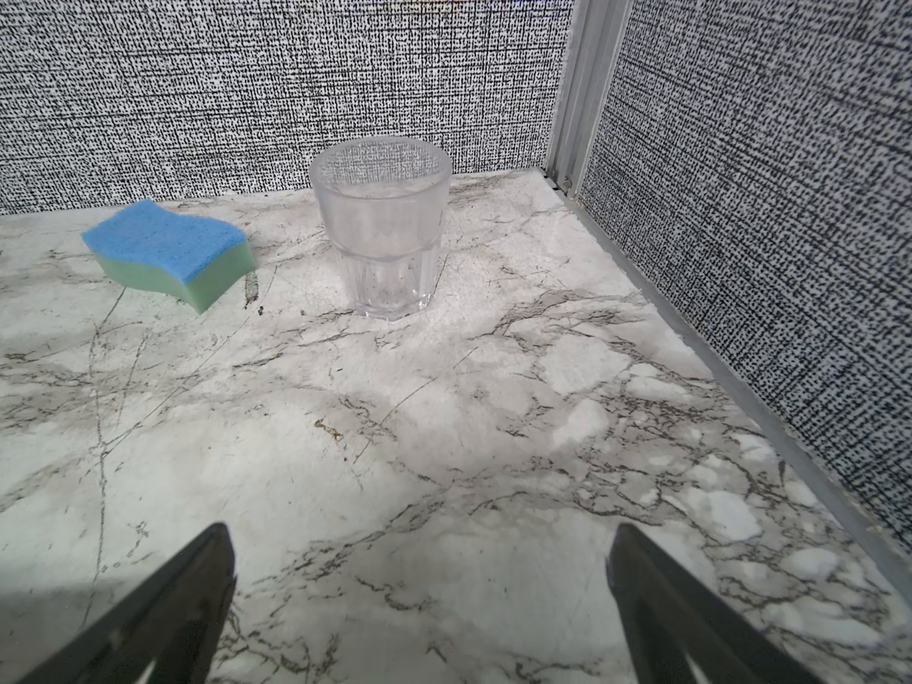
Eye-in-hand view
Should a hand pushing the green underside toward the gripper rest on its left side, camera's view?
yes
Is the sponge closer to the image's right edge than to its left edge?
no
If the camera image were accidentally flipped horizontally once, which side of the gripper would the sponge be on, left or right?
right
